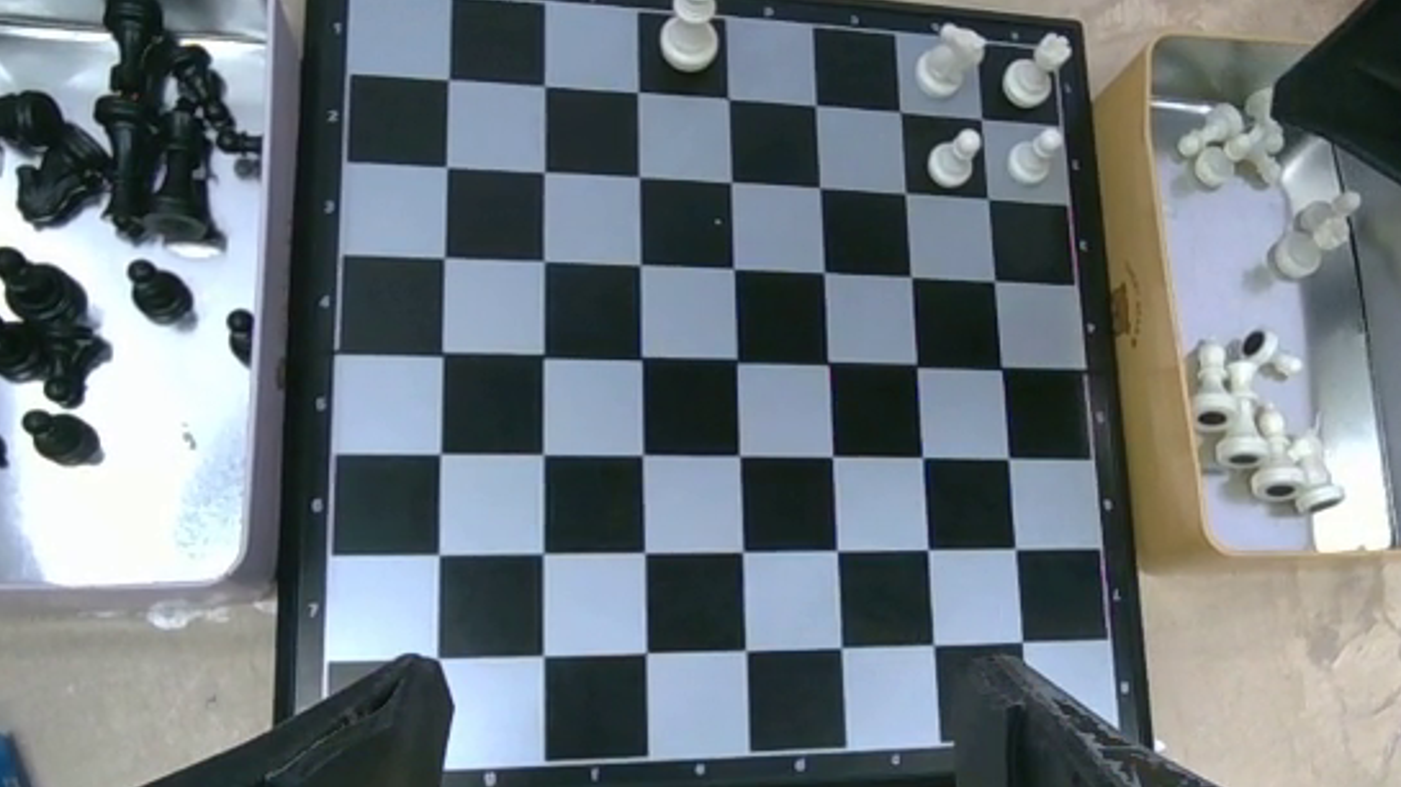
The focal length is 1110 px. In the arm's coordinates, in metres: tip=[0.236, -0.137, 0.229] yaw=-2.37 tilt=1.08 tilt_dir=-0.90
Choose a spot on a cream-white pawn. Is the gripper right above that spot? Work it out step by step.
Cream-white pawn: at (1032, 155)
Where the gripper would land: (618, 725)
Gap right in the picture ≈ 0.140 m
Gap up in the picture ≈ 0.203 m
Picture right, in the arm's axes = (cos(yaw), sin(yaw)) = (cos(-2.37), sin(-2.37)) = (-0.717, -0.697)
Picture up, in the arm's axes = (-sin(yaw), cos(yaw)) = (0.697, -0.717)
Move = gap right × picture right + gap up × picture up = 0.140 × (-0.717, -0.697) + 0.203 × (0.697, -0.717) = (0.041, -0.243) m
Target = tip + move = (0.236, -0.137) + (0.041, -0.243) = (0.277, -0.380) m
Distance to move = √(0.041² + (-0.243)²) = 0.246 m
Lined up (within 0.02 m)? 0.246 ≥ 0.02, so no
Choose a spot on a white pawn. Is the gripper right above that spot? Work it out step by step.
White pawn: at (1024, 83)
Where the gripper would land: (618, 725)
Gap right in the picture ≈ 0.138 m
Gap up in the picture ≈ 0.232 m
Picture right, in the arm's axes = (cos(yaw), sin(yaw)) = (cos(-2.37), sin(-2.37)) = (-0.717, -0.697)
Picture up, in the arm's axes = (-sin(yaw), cos(yaw)) = (0.697, -0.717)
Move = gap right × picture right + gap up × picture up = 0.138 × (-0.717, -0.697) + 0.232 × (0.697, -0.717) = (0.063, -0.263) m
Target = tip + move = (0.236, -0.137) + (0.063, -0.263) = (0.299, -0.400) m
Distance to move = √(0.063² + (-0.263)²) = 0.270 m
Lined up (within 0.02 m)? 0.270 ≥ 0.02, so no
